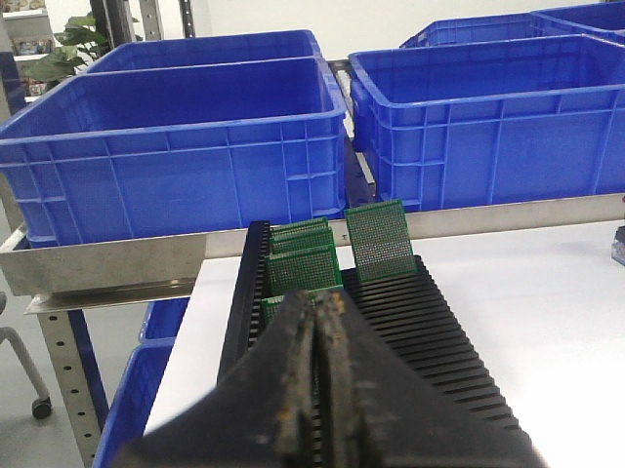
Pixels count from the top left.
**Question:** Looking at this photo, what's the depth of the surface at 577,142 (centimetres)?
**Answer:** 60.2 cm

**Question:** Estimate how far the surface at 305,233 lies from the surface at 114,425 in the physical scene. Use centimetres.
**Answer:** 62.3 cm

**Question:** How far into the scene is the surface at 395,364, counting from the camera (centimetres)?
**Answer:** 8.2 cm

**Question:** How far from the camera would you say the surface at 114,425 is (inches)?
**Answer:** 33.0 in

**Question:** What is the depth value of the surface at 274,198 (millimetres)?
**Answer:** 607 mm

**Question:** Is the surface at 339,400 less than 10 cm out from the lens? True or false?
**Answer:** true

